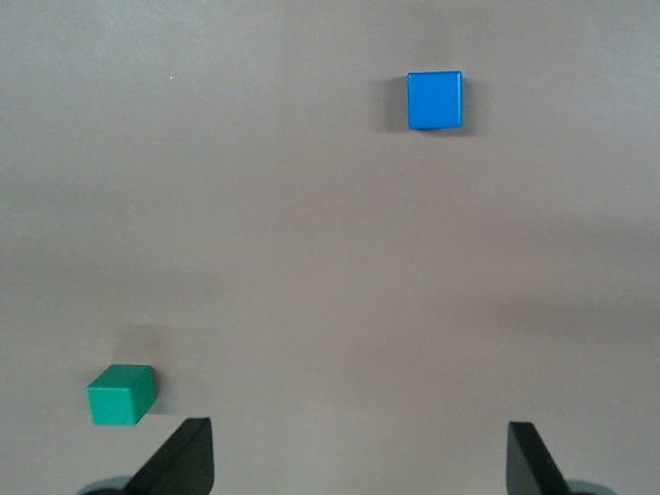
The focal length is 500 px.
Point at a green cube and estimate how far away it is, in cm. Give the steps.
Pixel: (120, 395)
Opposite edges: (122, 365), (122, 425)
Size in pixels = 425 - 365 = 60 px
True size ≈ 6.7 cm
Distance from the camera = focal length * true size / size in pixels = 500 * 6.7 / 60 = 55.8 cm
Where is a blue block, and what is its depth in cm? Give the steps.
Pixel: (434, 99)
Opposite edges: (435, 72), (435, 129)
Size in pixels = 129 - 72 = 57 px
True size ≈ 5.0 cm
Distance from the camera = focal length * true size / size in pixels = 500 * 5.0 / 57 = 43.9 cm
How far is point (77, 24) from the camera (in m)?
0.48
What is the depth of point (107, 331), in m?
0.58
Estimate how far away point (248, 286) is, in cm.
56.2
